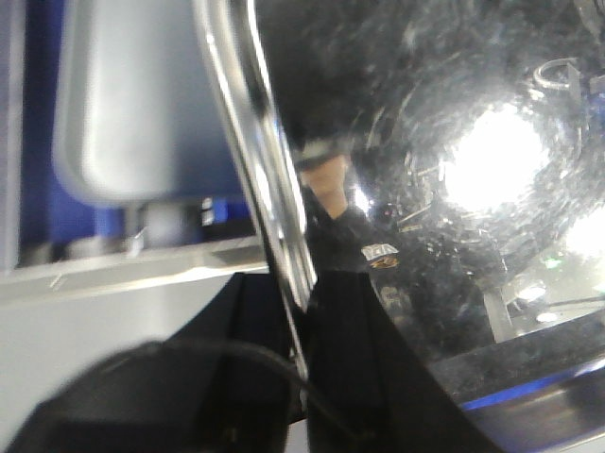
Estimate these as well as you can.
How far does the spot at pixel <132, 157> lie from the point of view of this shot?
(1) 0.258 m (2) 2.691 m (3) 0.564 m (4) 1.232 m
1
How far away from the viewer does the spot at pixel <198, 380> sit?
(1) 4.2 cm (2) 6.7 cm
2
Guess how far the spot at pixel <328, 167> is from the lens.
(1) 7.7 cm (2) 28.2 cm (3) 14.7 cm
3
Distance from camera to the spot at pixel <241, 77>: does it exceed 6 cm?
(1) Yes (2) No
1
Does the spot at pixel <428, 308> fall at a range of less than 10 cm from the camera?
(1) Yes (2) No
2
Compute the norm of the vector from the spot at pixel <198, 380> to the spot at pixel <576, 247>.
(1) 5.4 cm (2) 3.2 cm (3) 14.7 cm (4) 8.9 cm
3
